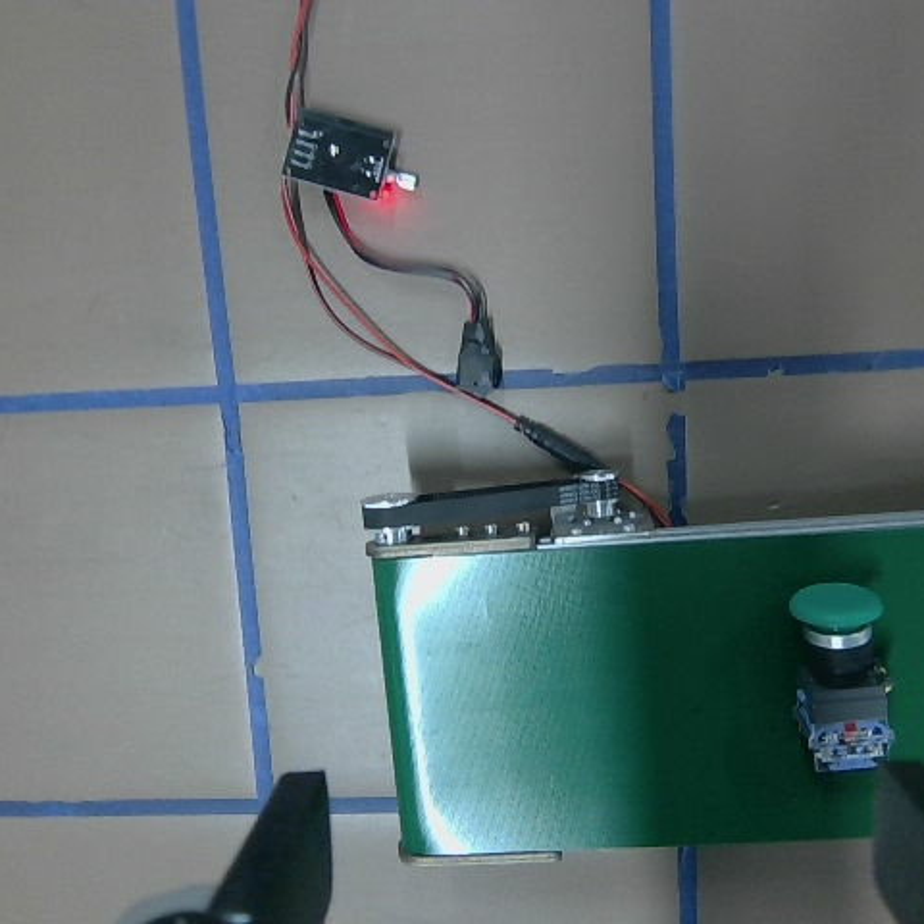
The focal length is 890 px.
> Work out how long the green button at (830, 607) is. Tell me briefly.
The length of the green button at (830, 607) is about 40 millimetres.
